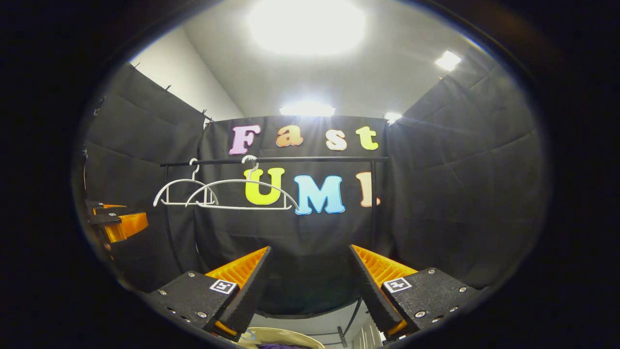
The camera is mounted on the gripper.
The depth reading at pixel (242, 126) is 4 feet.
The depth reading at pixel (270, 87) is 7 feet.
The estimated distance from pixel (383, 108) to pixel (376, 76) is 3 feet.
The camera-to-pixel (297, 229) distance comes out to 3 feet.
